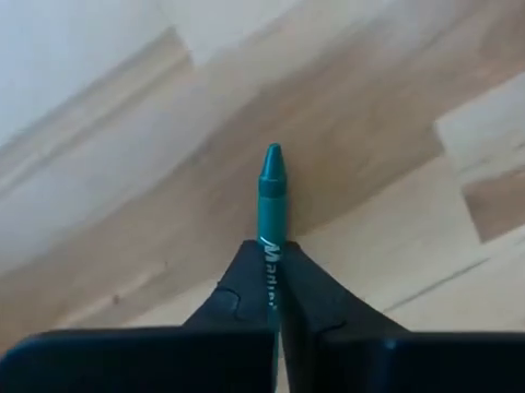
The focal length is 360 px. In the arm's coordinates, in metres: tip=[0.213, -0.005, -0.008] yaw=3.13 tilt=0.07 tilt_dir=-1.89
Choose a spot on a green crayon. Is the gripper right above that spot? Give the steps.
Green crayon: at (269, 207)
Going straight down, the gripper lands at: (278, 261)
Offset right in the image ≈ -0.003 m
Offset up in the image ≈ 0.020 m
Image right, in the arm's axes = (cos(yaw), sin(yaw)) = (cos(3.13), sin(3.13)) = (-1.000, 0.012)
Image up, in the arm's axes = (-sin(yaw), cos(yaw)) = (-0.012, -1.000)
Move = offset right × image right + offset up × image up = -0.003 × (-1.000, 0.012) + 0.020 × (-0.012, -1.000) = (0.003, -0.020) m
New position = tip + move = (0.213, -0.005) + (0.003, -0.020) = (0.216, -0.025) m
Distance to move = √(0.003² + (-0.020)²) = 0.02022 m
Lined up (within 0.02 m)? 0.02022 ≥ 0.02, so no
